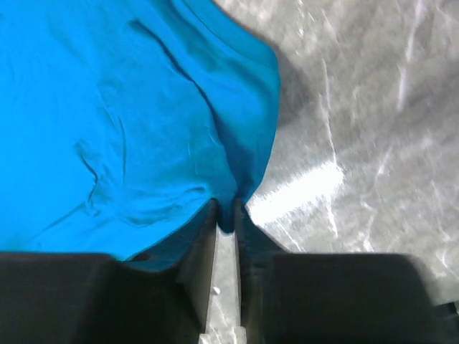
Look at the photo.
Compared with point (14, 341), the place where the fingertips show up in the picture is higher.
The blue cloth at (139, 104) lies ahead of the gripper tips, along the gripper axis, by 4.8 inches.
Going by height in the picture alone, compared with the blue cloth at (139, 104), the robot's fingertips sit lower.
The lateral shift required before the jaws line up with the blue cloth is 3.2 inches left.
